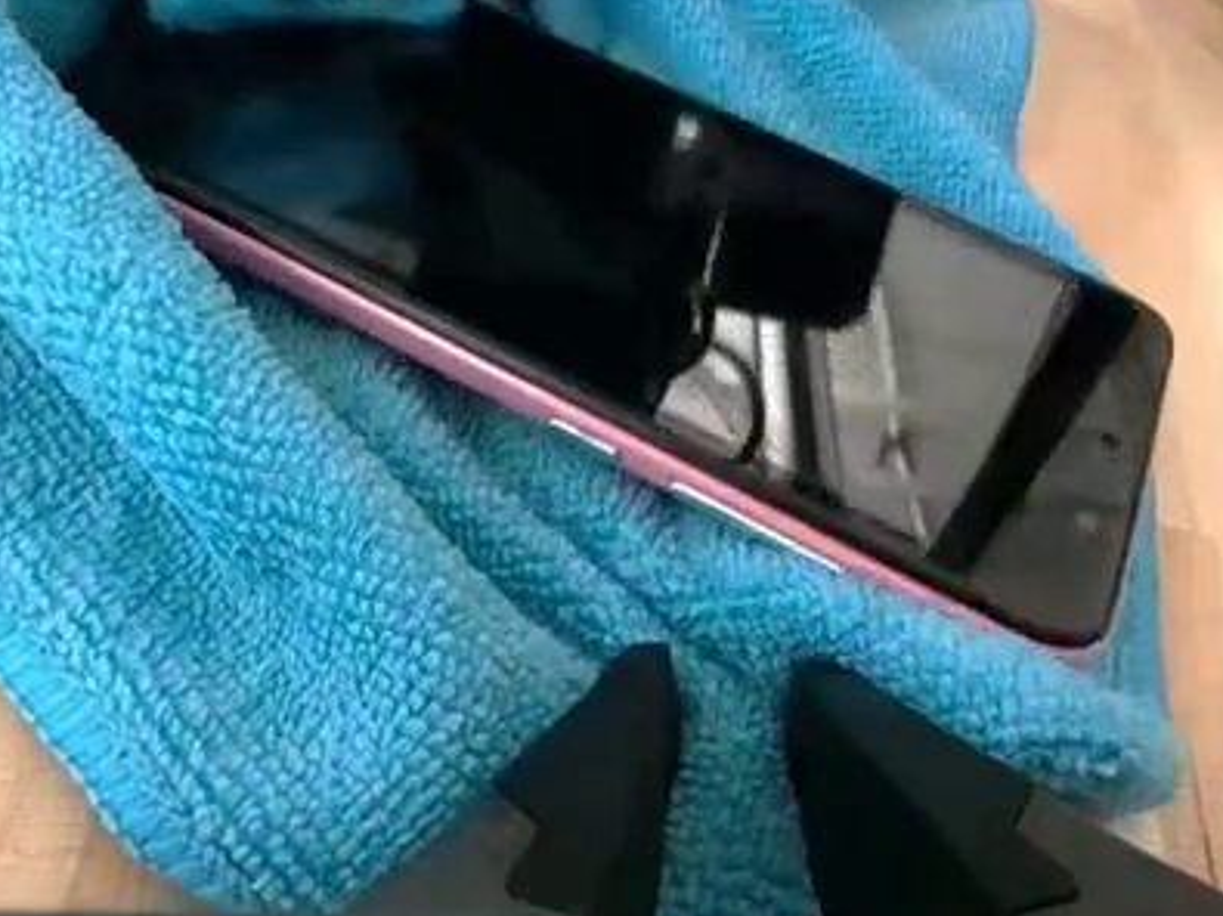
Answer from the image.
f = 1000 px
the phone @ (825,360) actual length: 15.4 cm
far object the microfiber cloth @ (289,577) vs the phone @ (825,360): The phone
